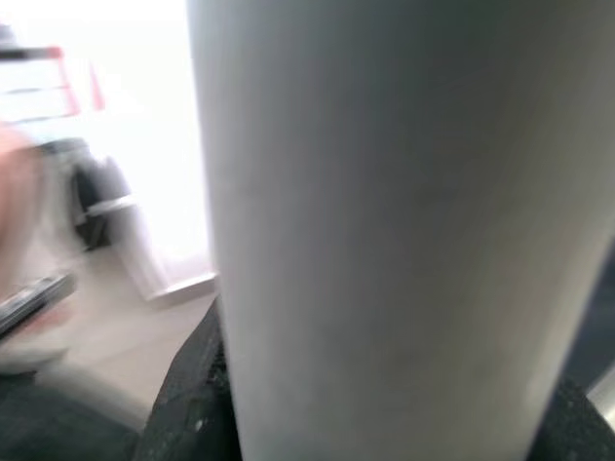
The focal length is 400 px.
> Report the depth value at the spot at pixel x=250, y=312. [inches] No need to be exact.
Approximately 2 in.
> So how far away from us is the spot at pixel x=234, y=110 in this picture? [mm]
Approximately 47 mm.
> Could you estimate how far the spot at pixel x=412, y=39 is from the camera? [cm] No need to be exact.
Approximately 4 cm.
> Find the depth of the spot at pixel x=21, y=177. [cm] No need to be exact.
Approximately 84 cm.
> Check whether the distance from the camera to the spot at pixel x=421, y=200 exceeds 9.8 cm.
Nope.
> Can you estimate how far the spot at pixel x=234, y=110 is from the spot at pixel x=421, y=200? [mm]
Approximately 24 mm.
